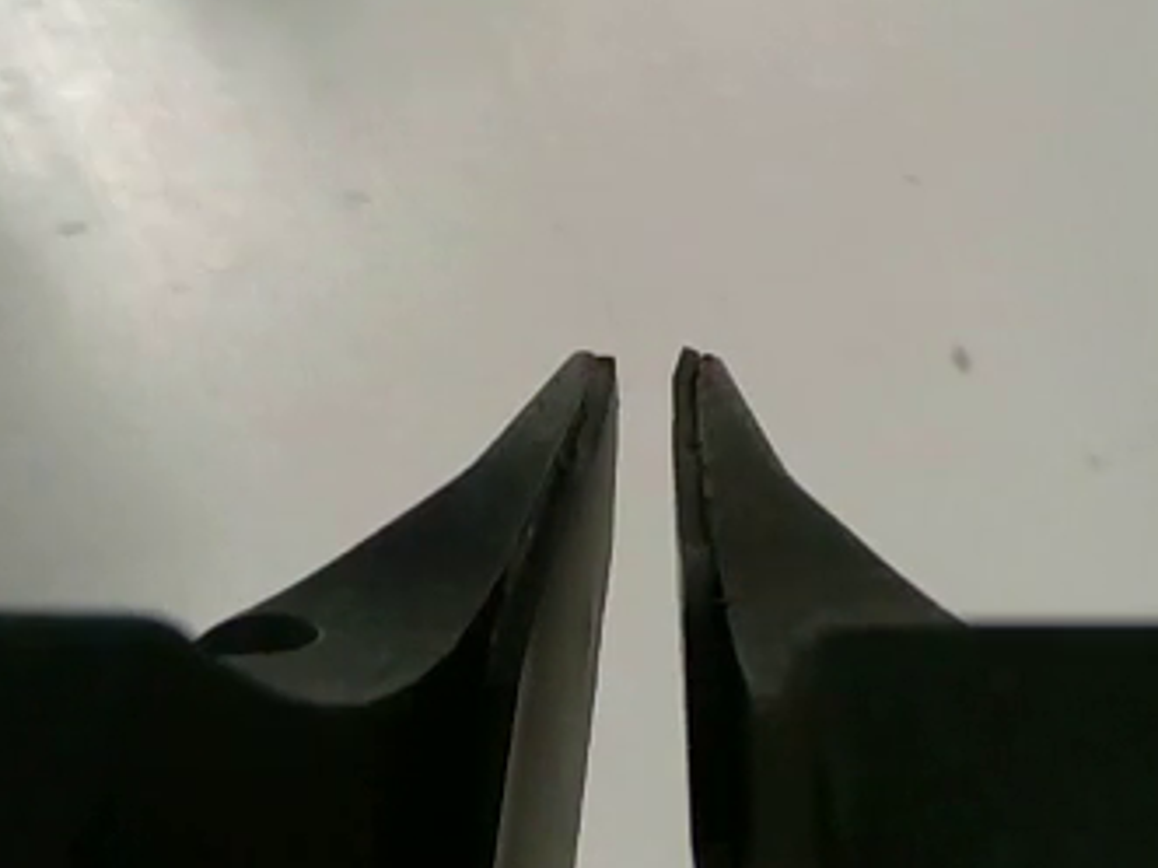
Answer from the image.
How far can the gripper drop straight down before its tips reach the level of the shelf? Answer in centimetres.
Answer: 14.2
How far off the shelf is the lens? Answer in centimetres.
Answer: 26.3
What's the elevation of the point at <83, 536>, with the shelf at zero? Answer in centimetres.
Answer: 0.0
